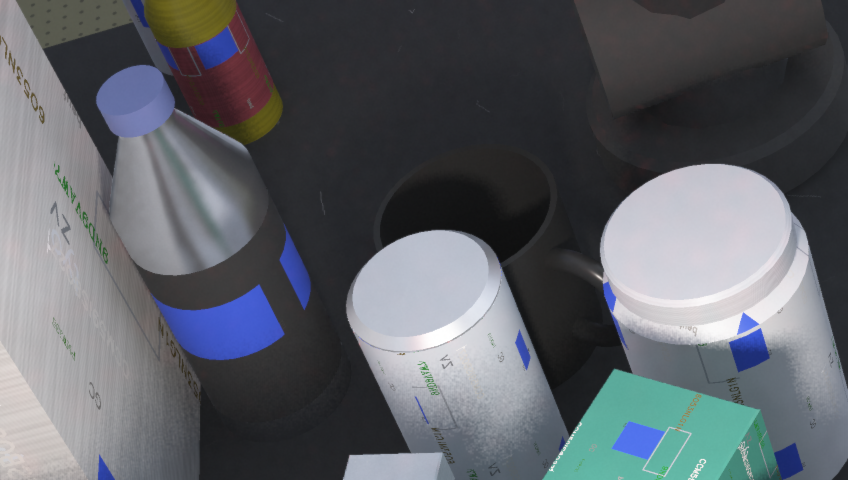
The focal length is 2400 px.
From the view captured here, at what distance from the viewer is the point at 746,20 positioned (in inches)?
41.86

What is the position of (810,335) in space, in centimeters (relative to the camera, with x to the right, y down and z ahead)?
(15.2, 3.7, 94.3)

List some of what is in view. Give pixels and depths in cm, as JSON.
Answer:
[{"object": "jar", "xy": [730, 306], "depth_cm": 91.0}]

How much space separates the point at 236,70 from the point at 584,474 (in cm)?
45.7

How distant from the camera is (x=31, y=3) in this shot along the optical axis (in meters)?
2.777

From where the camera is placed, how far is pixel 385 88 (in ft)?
4.137

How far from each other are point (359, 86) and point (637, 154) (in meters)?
0.205

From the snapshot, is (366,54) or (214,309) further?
(366,54)

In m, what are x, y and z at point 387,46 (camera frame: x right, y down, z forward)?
(-0.020, -0.104, 1.284)

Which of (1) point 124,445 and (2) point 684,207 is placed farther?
(1) point 124,445

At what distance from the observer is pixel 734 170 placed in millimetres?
949

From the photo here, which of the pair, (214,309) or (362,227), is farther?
(362,227)

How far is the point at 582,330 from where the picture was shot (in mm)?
1068

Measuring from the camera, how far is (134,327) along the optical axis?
1.067 m

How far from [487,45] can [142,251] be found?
29.9cm

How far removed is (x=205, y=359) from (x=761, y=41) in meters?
0.286

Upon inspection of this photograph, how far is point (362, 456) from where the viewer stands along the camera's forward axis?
0.974 meters

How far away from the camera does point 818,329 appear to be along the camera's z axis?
94.9 cm
